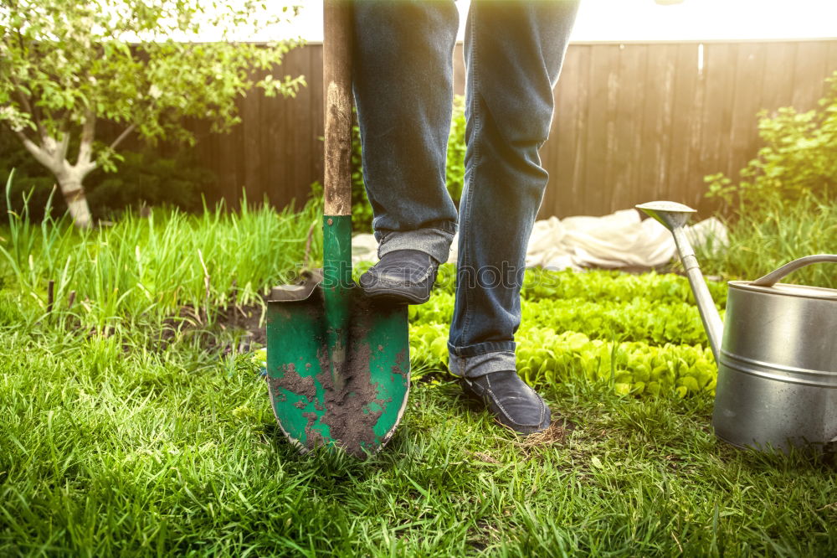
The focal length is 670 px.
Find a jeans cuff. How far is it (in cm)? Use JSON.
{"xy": [418, 242], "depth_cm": 123.3}
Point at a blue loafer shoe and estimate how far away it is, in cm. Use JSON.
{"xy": [510, 400], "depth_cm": 131.5}
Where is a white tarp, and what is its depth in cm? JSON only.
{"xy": [590, 242], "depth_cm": 359.9}
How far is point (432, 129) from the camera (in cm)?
122.1
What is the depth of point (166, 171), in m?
4.163
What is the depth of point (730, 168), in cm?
446.5
